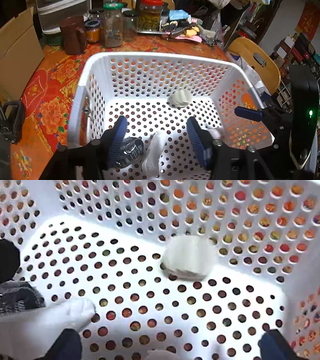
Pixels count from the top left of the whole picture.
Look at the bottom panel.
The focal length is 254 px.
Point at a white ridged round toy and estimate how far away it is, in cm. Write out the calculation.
Location: (189, 257)
Edges: (162, 255), (216, 259)
Size in the image = sqrt((216 - 162)**2 + (259 - 255)**2) = 54 px
Real size ~ 4.9 cm
Depth = focal length * real size / size in the image = 254 * 4.9 / 54 = 23.0 cm
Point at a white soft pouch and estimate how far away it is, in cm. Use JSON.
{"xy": [29, 329], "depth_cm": 16.5}
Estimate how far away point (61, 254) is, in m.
0.24
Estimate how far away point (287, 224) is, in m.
0.17
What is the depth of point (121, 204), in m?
0.23
